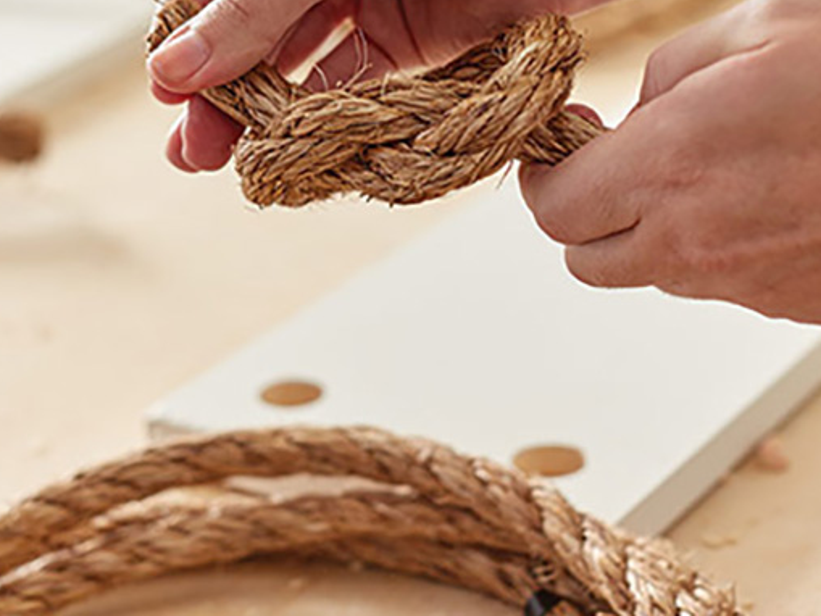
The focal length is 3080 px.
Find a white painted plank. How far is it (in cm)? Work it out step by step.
Location: (529, 365)
Opposite edges: (166, 399), (815, 384)
Size in the image = sqrt((815 - 166)^2 + (399 - 384)^2) = 649 px
Physical size ≈ 20.0 cm
Depth = focal length * physical size / size in the image = 3080 * 20.0 / 649 = 94.9 cm
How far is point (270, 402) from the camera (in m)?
0.940
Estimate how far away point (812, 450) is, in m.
0.924
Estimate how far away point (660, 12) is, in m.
1.247
